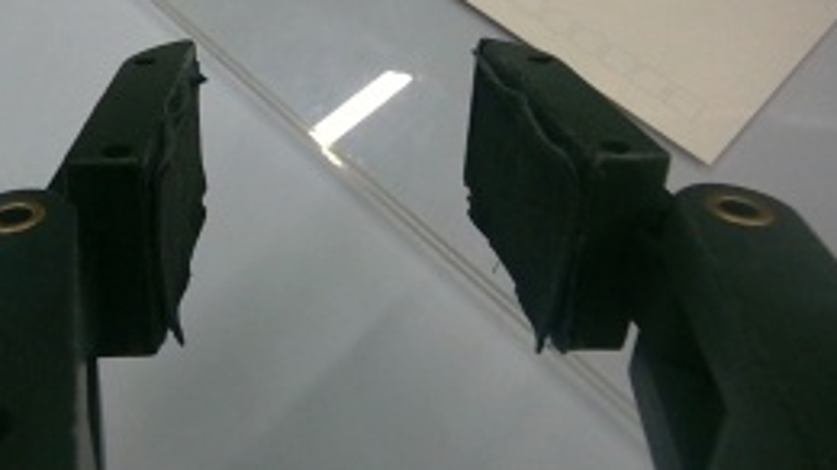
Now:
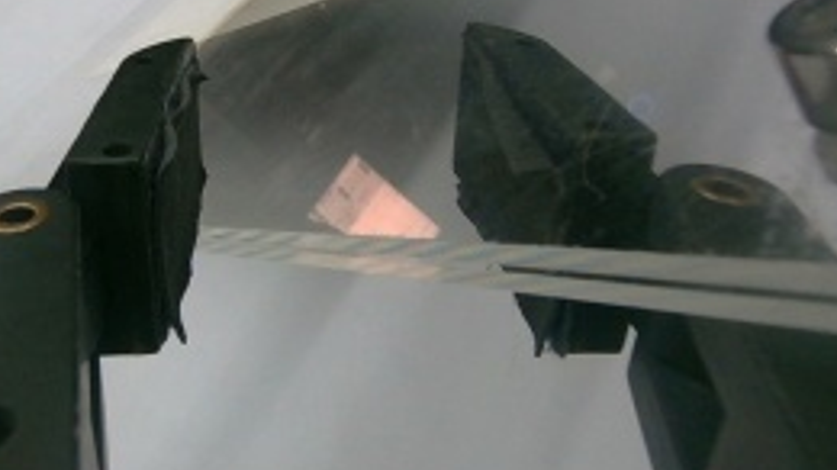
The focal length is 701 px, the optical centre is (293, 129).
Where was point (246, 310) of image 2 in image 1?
[346, 60]
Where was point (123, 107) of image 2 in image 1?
on the gripper
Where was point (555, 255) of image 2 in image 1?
on the gripper
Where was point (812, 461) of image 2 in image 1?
on the gripper
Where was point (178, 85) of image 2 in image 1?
on the gripper
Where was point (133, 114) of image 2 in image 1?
on the gripper
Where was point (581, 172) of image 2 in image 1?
on the gripper
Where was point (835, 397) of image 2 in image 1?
on the gripper
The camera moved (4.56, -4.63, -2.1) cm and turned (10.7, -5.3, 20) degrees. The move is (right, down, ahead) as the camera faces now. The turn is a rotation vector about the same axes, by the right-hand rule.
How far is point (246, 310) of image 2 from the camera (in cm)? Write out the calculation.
Match in image 1: (346, 60)
Lens distortion: small
Corrected for the turn = (346, 60) rotated by (-10.7, 5.3, -20) degrees = (406, 163)
Shift in x = 406 - 246 = 160 px
Pixels from centre = 406 - 293 = 113 px
Depth = (focal length * move right - pixels from centre * move ahead) / shift = (701 * 4.56 - 113 * (-2.1)) / 160 = (3196.56 - (-237.3)) / 160 = 3433.86 / 160 = 21.5 cm
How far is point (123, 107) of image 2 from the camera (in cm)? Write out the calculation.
Match in image 1: it moves with the camera, so can't triangulate
Estimated depth: about 9.9 cm
